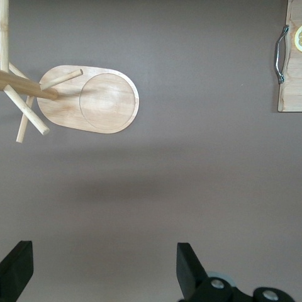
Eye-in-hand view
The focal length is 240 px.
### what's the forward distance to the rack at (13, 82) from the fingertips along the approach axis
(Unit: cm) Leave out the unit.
14.5

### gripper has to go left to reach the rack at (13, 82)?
Yes

